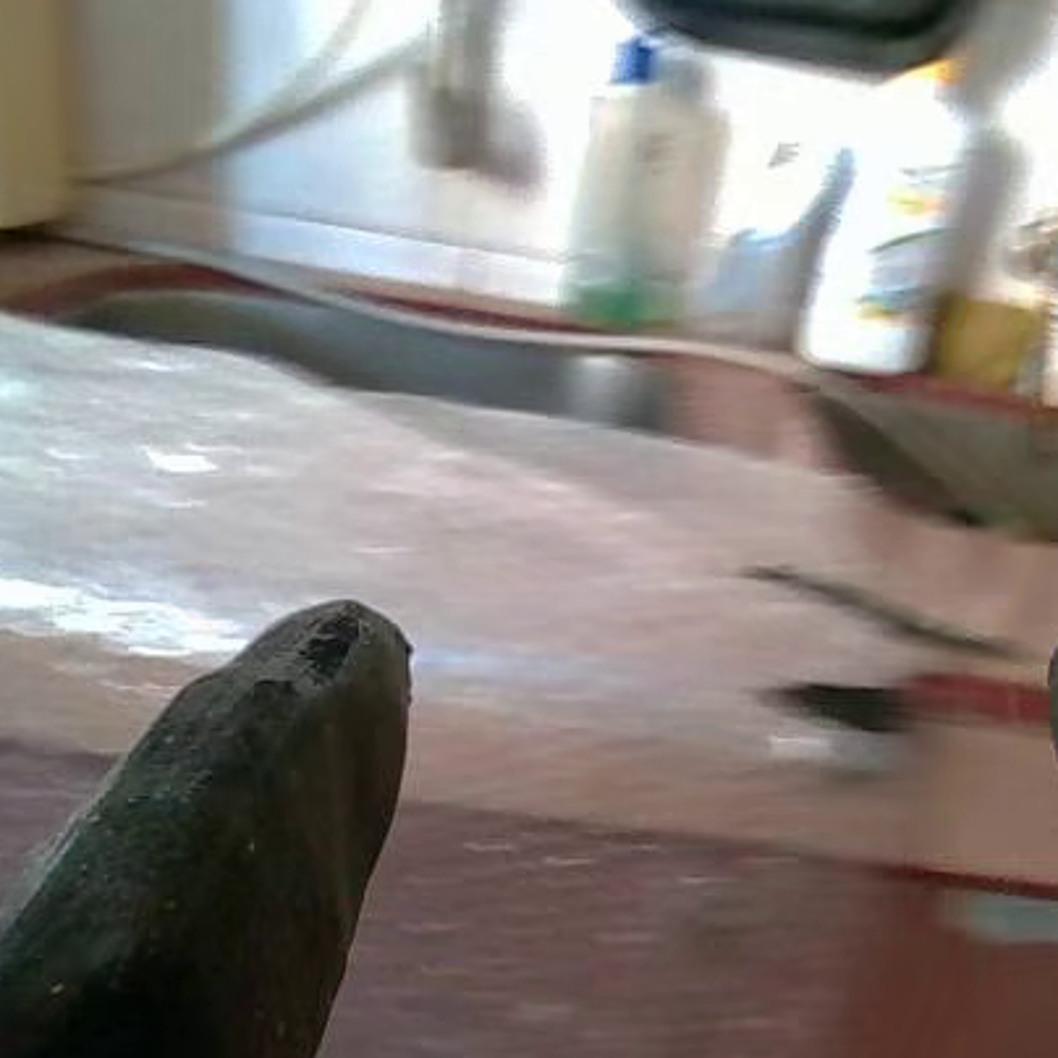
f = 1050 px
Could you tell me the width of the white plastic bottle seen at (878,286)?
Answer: 7.6 cm
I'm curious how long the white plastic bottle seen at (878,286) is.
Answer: 21.3 cm
